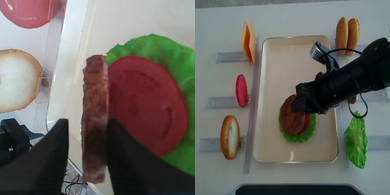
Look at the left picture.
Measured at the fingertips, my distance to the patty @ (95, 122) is 0.8 in.
